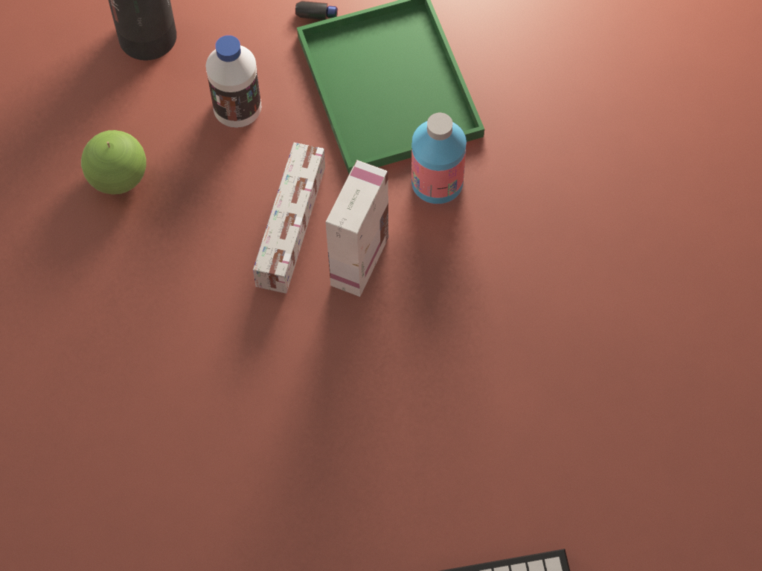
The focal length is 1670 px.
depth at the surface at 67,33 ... 2.2 metres
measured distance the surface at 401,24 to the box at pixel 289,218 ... 0.3 metres
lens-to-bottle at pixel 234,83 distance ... 2.0 metres
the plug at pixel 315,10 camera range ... 2.2 metres
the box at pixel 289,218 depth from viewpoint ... 2.0 metres
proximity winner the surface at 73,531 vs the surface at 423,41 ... the surface at 73,531
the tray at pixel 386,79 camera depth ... 2.1 metres
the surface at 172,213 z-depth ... 2.1 metres
